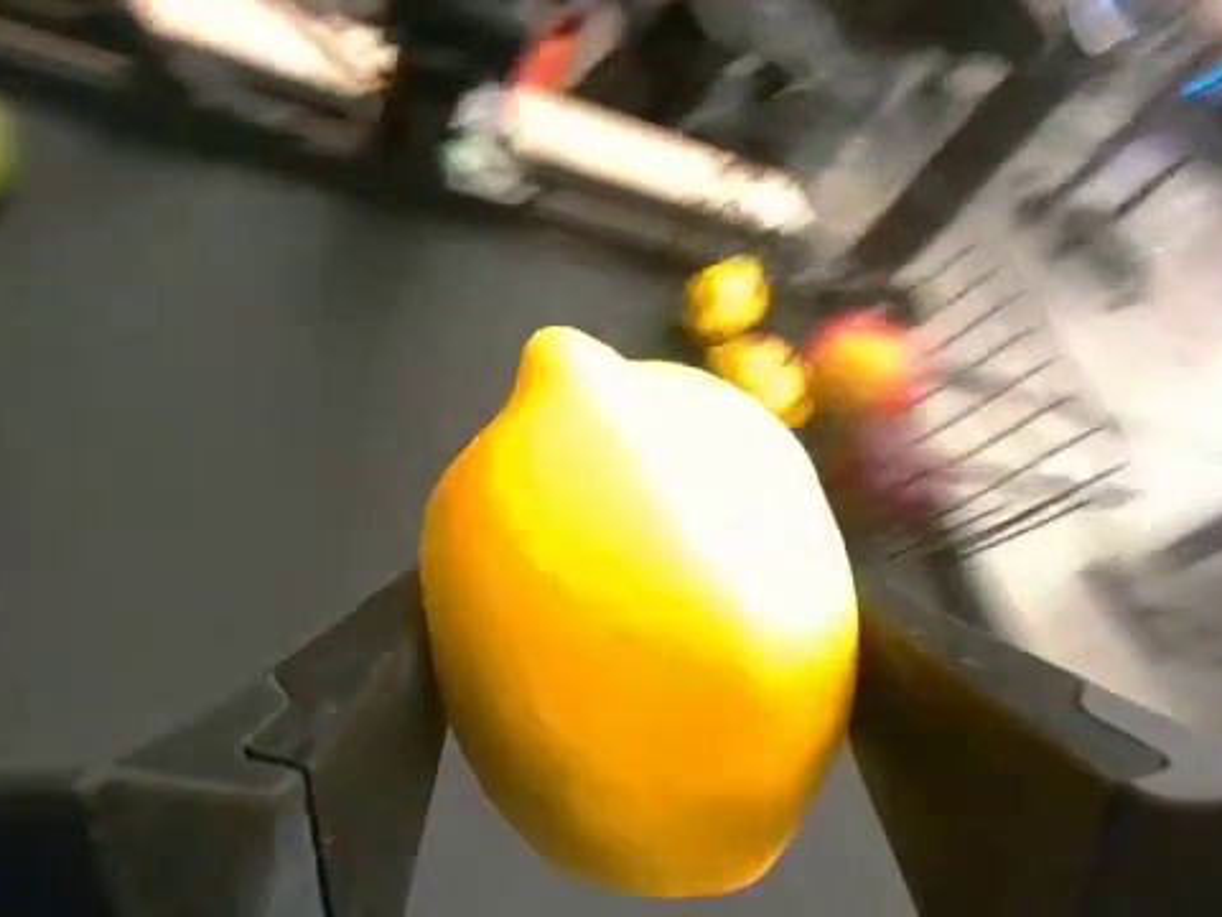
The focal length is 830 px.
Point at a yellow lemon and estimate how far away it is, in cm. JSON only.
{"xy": [637, 576], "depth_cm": 7.8}
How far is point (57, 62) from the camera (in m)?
0.443
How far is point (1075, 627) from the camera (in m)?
2.115
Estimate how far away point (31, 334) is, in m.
0.356
